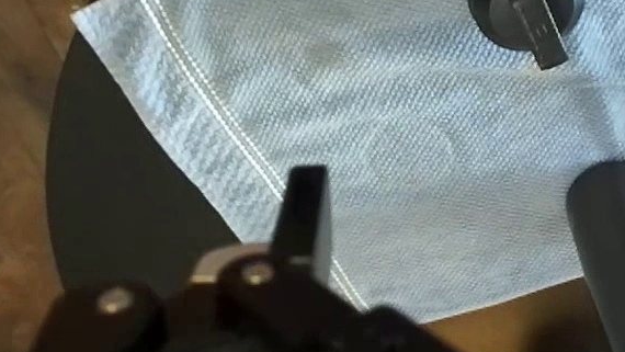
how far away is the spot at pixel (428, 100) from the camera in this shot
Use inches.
Approx. 24.1 inches
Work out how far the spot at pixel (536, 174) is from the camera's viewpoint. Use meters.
Approx. 0.651 meters
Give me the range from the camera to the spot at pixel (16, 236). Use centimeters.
Approx. 170.5 centimeters
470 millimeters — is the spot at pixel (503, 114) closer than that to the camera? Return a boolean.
False
